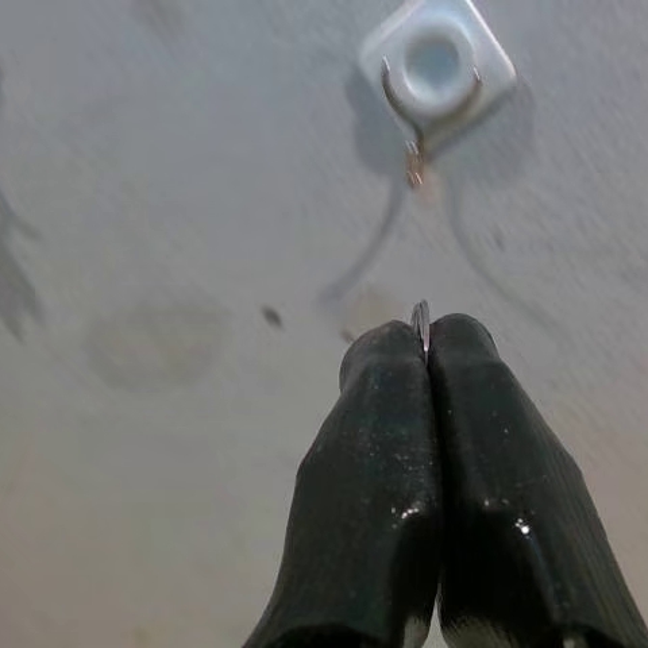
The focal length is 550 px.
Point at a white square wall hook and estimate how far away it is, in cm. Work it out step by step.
Pixel: (432, 61)
Opposite edges: (385, 101), (488, 27)
Apparent span = √((488 − 385)² + (101 − 27)²) = 127 px
Physical span ≈ 4.0 cm
Distance from the camera = focal length × physical span / apparent span = 550 × 4.0 / 127 = 17.3 cm
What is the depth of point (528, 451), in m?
0.06
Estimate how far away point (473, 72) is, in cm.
17.6
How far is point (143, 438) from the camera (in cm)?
27.2
